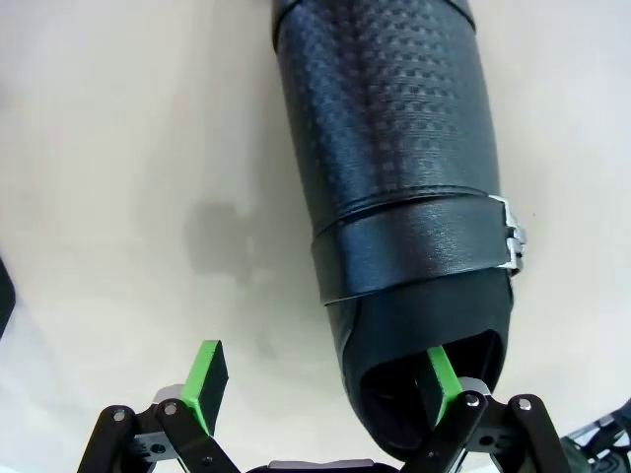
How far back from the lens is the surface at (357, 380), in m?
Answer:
Its depth is about 0.116 metres.
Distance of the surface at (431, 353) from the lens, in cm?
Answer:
I'd say 11.1 centimetres.
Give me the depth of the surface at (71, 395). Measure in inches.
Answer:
The surface at (71, 395) sits about 9.8 inches away.
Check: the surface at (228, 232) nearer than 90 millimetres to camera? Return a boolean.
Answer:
false
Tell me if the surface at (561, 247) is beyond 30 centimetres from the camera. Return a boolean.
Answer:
false
